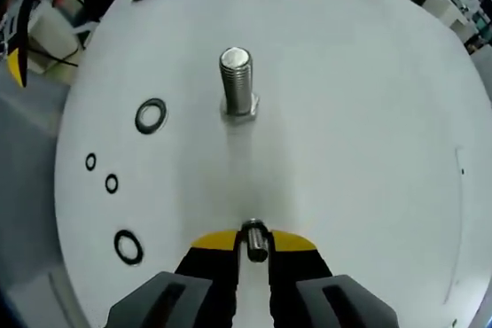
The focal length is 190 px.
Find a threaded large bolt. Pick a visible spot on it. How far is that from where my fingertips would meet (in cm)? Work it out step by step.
Where the fingertips would meet: pixel (252, 236), depth ≈ 12.5 cm
Threaded large bolt: pixel (235, 62), depth ≈ 9.2 cm
Ahead = object depth - fingertip depth = 9.2 - 12.5 = -3.3 cm
Right of the fingertips ≈ -1.0 cm
Down from the fingertips ≈ -10.8 cm
Distance = √(ahead² + right² + down²) = √((-3.3)² + (-1.0)² + (-10.8)²) = 11.3 cm
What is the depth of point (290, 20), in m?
0.184
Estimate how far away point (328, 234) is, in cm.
13.1
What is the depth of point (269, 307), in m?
0.117
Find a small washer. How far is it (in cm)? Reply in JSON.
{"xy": [122, 234], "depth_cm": 13.1}
